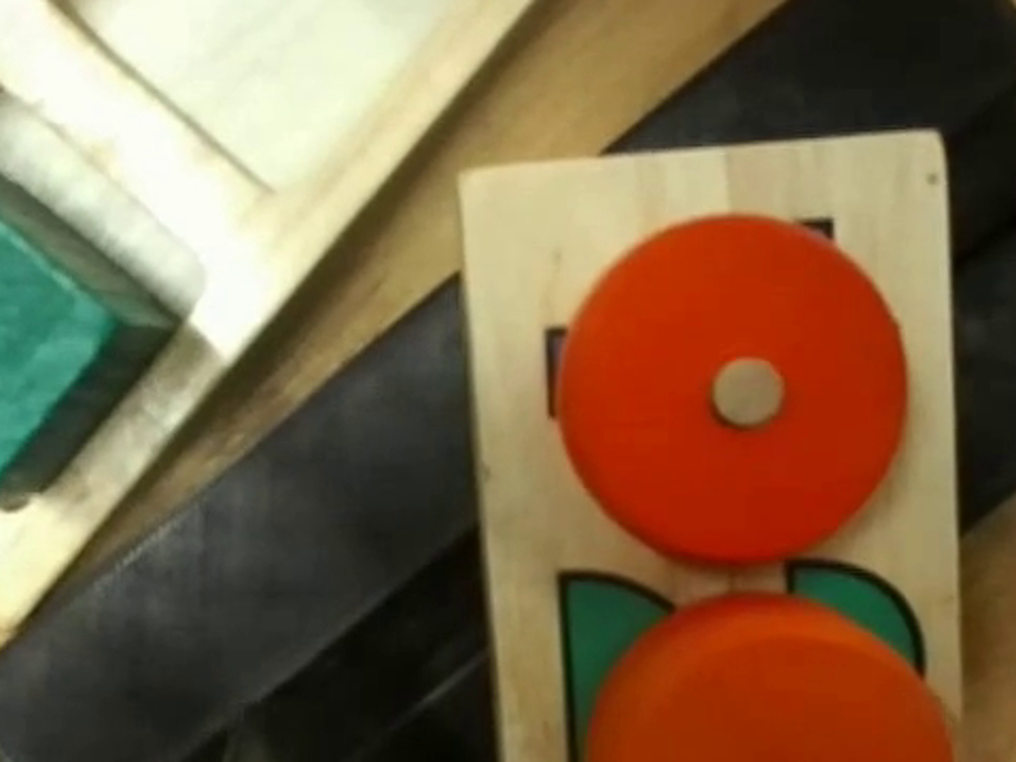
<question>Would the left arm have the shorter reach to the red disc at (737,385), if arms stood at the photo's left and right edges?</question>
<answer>no</answer>
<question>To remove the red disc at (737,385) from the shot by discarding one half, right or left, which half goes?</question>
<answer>right</answer>
